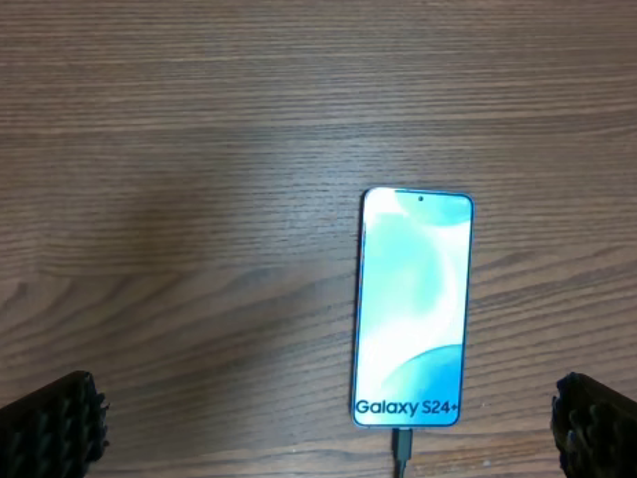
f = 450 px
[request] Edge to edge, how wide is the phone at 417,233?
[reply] about 74 mm
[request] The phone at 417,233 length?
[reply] about 157 mm
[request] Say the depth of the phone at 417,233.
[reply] about 294 mm
